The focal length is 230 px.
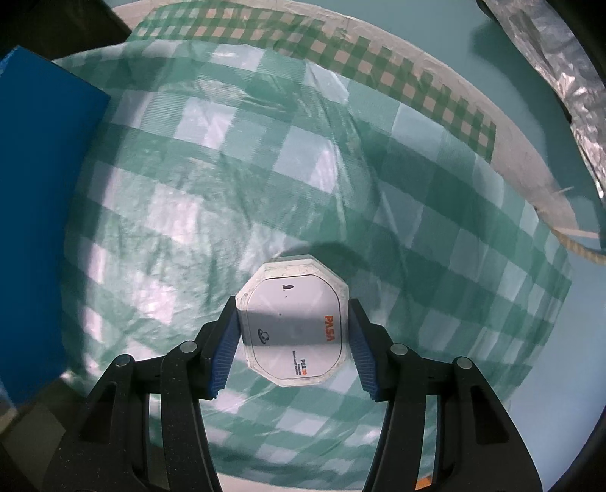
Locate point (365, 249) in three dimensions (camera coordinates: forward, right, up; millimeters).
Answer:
(131, 42, -3)

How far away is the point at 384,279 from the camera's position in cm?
13.3

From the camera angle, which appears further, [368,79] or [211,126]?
[368,79]

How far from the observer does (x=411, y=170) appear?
0.12m

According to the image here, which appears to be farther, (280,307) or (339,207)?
(339,207)

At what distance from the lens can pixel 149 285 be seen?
0.437 ft

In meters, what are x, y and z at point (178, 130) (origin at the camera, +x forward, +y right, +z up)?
(0.121, -0.072, 0.072)

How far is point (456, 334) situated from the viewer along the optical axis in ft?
0.45

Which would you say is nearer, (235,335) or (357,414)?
(235,335)

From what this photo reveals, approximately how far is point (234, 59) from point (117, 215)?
132 mm

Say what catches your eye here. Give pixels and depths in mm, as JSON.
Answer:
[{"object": "white octagonal PASA-marked box", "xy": [294, 326], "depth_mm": 106}, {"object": "green checked cloth", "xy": [264, 159], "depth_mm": 124}]

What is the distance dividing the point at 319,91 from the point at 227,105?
5.6cm

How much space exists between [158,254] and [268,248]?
0.07m

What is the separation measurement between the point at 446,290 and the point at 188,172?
183mm

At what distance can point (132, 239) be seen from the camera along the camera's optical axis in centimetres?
12.9

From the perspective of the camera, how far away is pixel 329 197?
127 millimetres

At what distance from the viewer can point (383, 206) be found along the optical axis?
12.8 cm

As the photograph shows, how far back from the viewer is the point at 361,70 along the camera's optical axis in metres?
0.41
